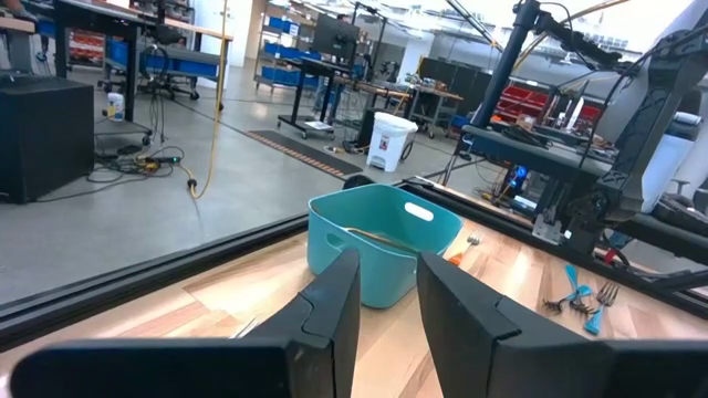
Give me the depth of the spot at (510, 56). [m]

1.07

Let me know the depth of the green bin seen at (382, 232). [m]

0.56

Estimate the distance from the camera to the spot at (321, 35). [m]

4.45

what depth is the spot at (225, 229) at
[m]

2.25

Could you tell me how far apart the green bin seen at (382, 232) and the spot at (460, 80) really are? [m]

5.23

What's the depth to the spot at (481, 67)? [m]

5.16

Let me know the depth of the spot at (412, 42). [m]

5.26

What is the Euclidean distance between the spot at (321, 35) and the spot at (510, 56)? [m]

3.87

